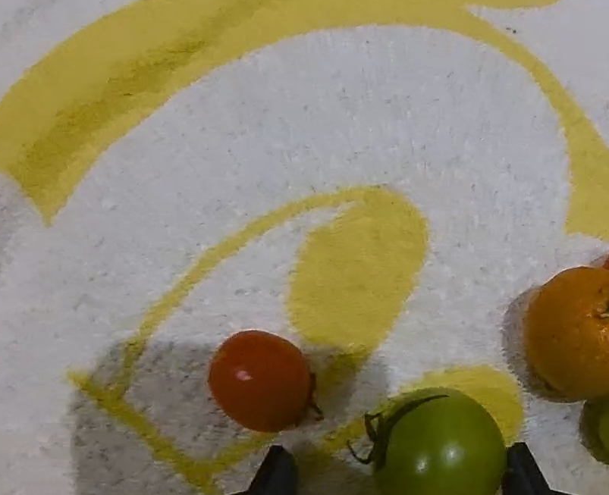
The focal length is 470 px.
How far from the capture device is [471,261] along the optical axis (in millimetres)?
141

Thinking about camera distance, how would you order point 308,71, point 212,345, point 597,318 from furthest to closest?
1. point 308,71
2. point 212,345
3. point 597,318

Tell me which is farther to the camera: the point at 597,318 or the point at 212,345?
the point at 212,345

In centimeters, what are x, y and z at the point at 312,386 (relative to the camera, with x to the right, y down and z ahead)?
(0.1, 3.6, 11.6)

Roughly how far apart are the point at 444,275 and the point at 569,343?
0.151 feet

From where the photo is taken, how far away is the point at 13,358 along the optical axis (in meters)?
0.131

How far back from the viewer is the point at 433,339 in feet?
0.429

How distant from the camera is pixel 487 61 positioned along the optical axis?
177 mm

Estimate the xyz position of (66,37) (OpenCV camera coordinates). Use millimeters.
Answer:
(-120, -106, 190)

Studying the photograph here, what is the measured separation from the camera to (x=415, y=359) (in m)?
0.129

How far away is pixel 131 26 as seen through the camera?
18.8cm

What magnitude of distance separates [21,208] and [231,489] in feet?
0.411

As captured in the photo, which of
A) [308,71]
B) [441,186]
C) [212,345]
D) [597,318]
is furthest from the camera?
[308,71]

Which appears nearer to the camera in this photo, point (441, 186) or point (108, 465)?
point (108, 465)

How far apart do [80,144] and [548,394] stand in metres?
0.186

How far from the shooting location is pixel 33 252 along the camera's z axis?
146mm

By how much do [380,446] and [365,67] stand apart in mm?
140

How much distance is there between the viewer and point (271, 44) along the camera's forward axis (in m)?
0.181

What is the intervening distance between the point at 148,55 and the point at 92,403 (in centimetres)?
13.7

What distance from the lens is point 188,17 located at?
0.622ft

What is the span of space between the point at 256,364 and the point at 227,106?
10.1 cm

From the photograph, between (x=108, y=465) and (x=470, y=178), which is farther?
(x=470, y=178)

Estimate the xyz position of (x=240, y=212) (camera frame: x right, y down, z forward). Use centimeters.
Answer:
(-2.1, -1.2, 15.0)
